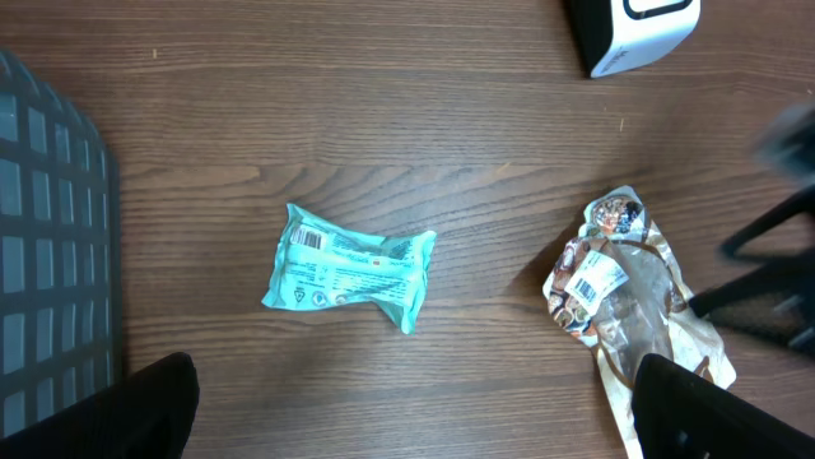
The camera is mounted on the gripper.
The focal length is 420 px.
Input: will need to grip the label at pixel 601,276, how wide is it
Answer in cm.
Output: ~3.4 cm
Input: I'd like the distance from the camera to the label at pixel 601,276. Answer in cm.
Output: ~35.0 cm
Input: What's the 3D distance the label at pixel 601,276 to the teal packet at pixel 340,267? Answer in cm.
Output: ~21.9 cm
